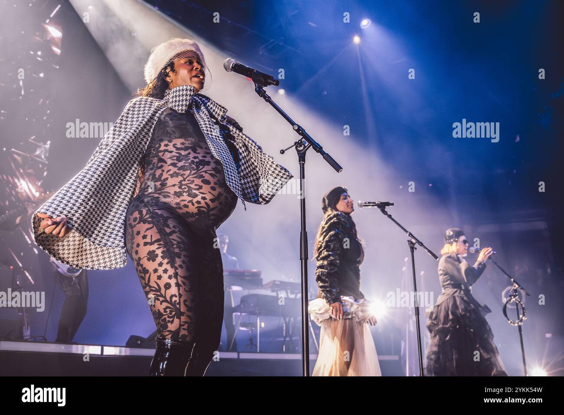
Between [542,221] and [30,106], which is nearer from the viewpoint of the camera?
[30,106]

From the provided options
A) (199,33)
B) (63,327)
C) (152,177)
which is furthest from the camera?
(199,33)

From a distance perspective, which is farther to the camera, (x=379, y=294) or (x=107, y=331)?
(x=379, y=294)

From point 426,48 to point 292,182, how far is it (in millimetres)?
2431

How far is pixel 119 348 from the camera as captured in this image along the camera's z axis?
3.13 meters

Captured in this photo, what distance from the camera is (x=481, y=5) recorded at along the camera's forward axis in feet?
15.3

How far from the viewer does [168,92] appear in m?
1.99

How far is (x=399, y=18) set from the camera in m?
4.78

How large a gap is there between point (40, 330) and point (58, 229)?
2766 millimetres

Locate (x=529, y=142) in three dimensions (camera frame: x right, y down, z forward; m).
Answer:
(2.82, -0.74, 4.80)

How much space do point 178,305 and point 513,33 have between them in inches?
193

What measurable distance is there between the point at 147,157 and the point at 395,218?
168 inches

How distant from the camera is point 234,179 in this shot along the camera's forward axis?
1830 mm

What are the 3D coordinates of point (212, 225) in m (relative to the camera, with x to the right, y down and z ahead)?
(-0.29, 0.07, 1.77)

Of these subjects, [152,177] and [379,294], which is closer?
[152,177]

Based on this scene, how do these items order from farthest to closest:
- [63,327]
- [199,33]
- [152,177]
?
[199,33], [63,327], [152,177]

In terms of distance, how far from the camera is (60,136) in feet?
12.9

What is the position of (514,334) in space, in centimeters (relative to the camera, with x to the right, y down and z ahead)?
(275, 150, 498)

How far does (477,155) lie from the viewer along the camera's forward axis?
5.09m

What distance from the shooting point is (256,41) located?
452 cm

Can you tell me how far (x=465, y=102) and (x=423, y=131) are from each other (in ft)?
1.74

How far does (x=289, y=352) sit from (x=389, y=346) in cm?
114

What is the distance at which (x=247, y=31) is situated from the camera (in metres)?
4.46
